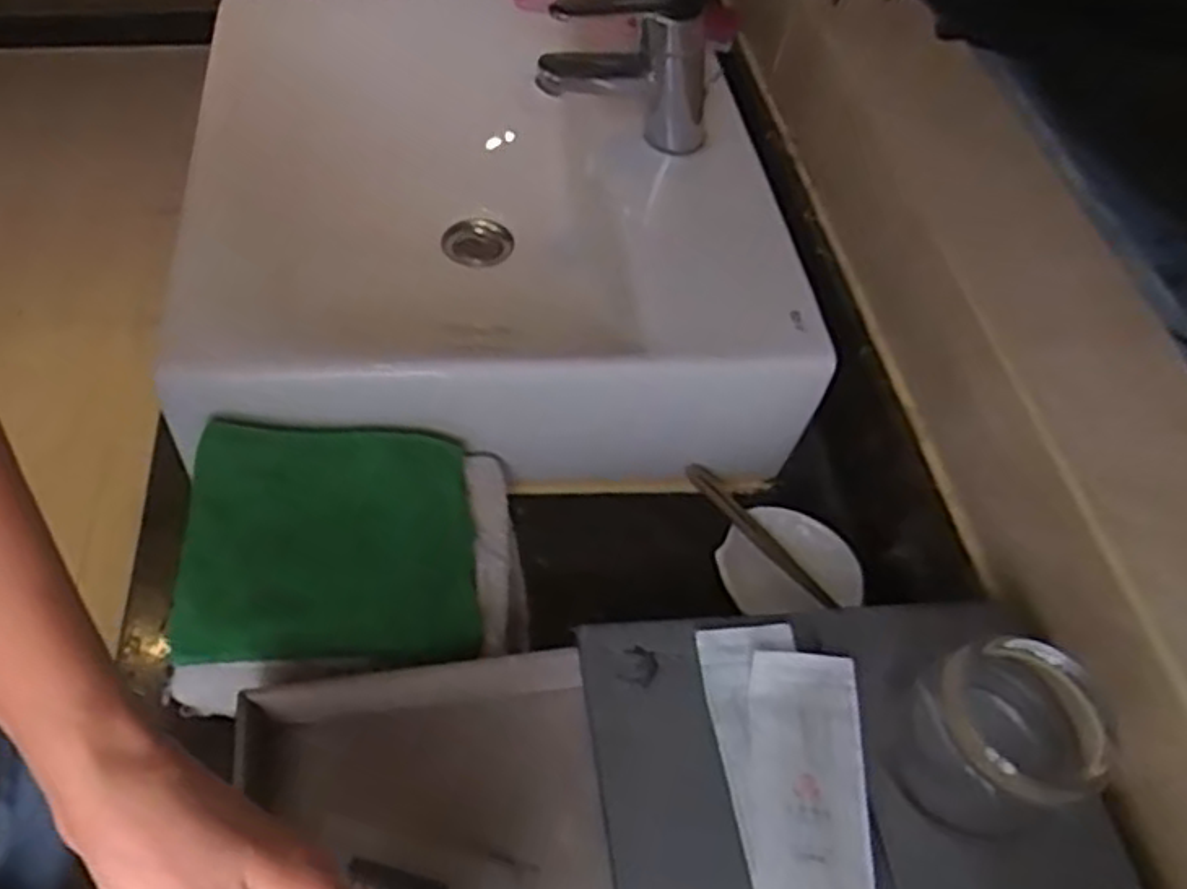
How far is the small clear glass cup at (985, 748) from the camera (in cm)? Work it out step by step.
Endpoints: (886, 754), (1110, 754)
True span ≈ 9.7 cm
Span in pixels = 1110 − 886 = 224 px
Focal length ≈ 920 px
Distance from the camera = focal length × true span / span in pixels = 920 × 9.7 / 224 = 39.8 cm
